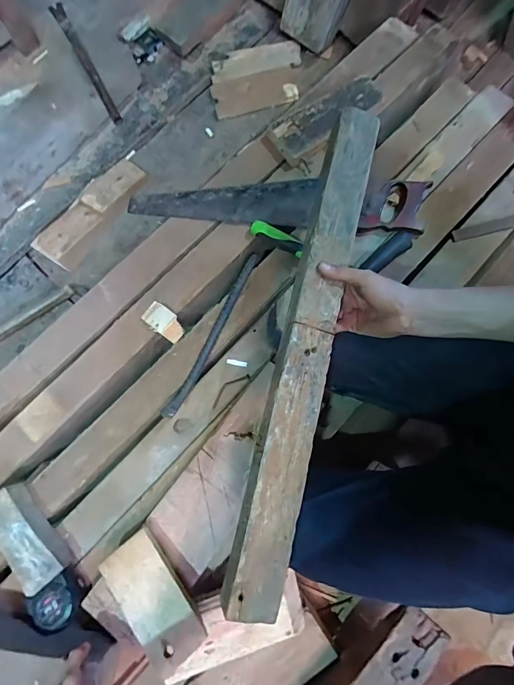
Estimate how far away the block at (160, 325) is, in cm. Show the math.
Endpoints: (146, 309), (182, 336)
Real size ≈ 8.2 cm
Size in pixels = sqrt((182 - 146)^2 + (336 - 309)^2) = 45 px
Focal length ≈ 370 px
Depth = focal length * real size / size in pixels = 370 * 8.2 / 45 = 67.4 cm
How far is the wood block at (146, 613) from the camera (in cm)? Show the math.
Endpoints: (120, 546), (185, 659)
Real size ≈ 18.5 cm
Size in pixels = sqrt((185 - 120)^2 + (659 - 546)^2) = 130 px
Depth = focal length * real size / size in pixels = 370 * 18.5 / 130 = 52.7 cm
